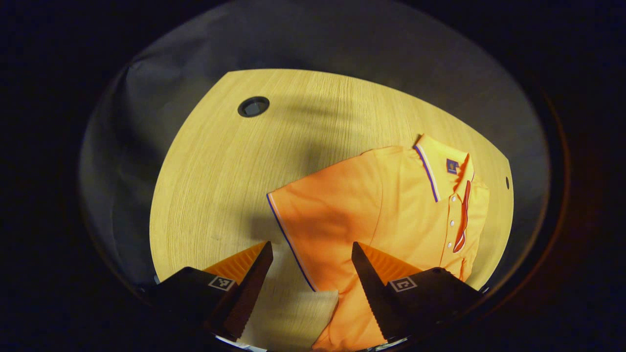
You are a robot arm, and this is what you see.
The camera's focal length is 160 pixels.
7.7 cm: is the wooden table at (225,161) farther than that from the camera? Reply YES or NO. YES
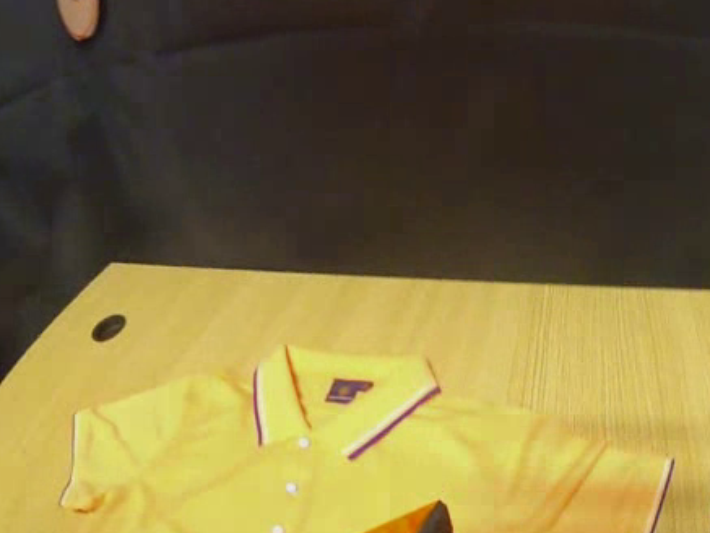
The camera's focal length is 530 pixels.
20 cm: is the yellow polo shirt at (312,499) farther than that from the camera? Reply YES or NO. YES
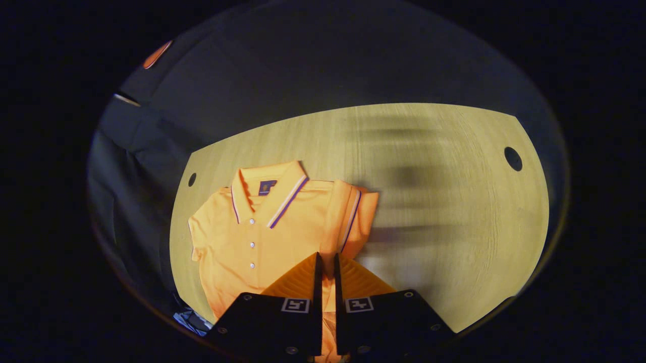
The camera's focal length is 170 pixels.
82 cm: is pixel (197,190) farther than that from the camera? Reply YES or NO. NO
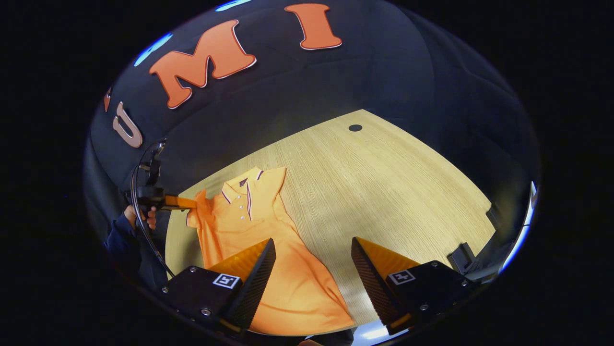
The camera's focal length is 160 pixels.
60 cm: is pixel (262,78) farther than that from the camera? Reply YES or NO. NO
